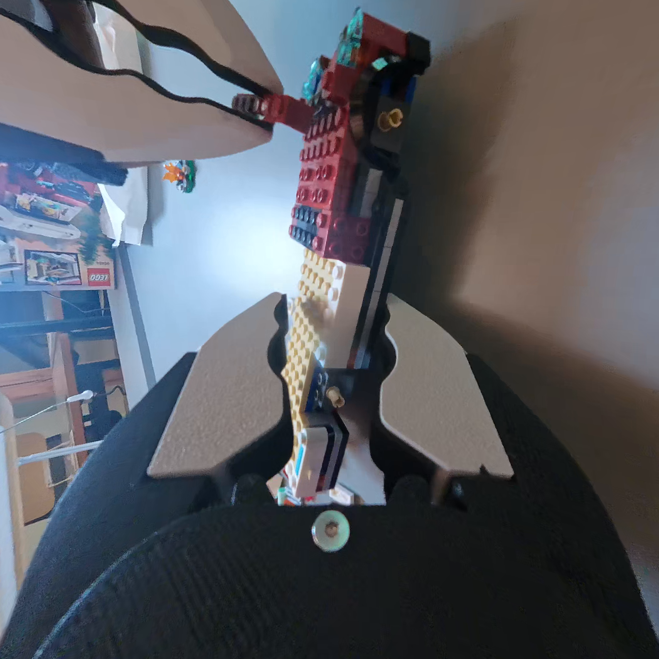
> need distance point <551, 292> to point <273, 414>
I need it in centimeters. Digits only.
9.5
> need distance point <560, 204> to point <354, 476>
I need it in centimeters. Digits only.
15.5
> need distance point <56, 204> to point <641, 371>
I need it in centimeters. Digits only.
65.7
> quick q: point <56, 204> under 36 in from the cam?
yes
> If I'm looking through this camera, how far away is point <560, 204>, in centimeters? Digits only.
9.6
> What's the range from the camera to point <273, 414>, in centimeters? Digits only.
7.5
